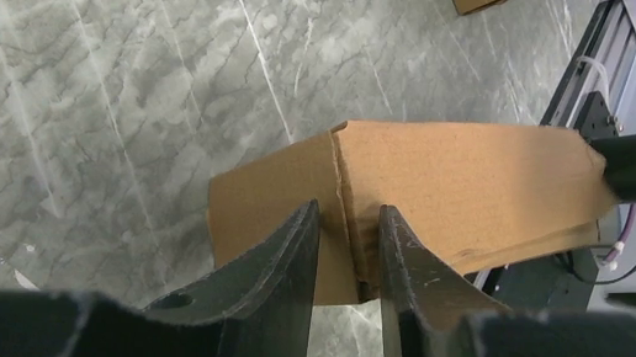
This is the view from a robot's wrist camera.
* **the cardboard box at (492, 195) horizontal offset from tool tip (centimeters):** 5.6 to the right
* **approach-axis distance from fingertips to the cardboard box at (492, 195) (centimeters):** 3.0
